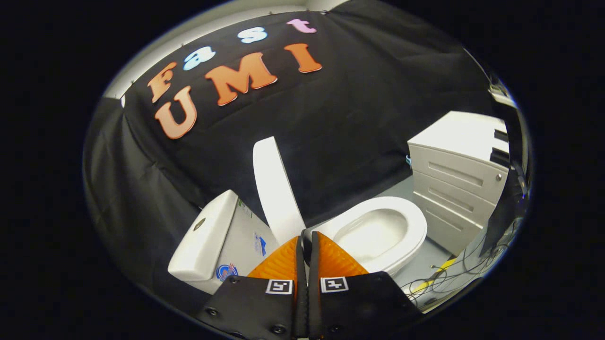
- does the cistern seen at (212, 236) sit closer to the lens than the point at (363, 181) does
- Yes
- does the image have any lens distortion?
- Yes, it's a strong fisheye view with a black border around it.
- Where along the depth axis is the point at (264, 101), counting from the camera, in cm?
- The camera is separated from the point at (264, 101) by 76.7 cm.
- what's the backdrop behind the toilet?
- It's a black cloth hung up like a wall.
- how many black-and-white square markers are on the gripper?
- There are two square markers on the gripper.
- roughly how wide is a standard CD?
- About 12 cm across
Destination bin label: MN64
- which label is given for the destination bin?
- The destination bin label is MN64.
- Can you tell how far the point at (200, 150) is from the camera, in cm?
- In this image, the depth of the point at (200, 150) is roughly 78.7 cm.
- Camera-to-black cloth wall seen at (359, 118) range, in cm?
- Measured from the camera, the black cloth wall seen at (359, 118) is 92.6 cm away.
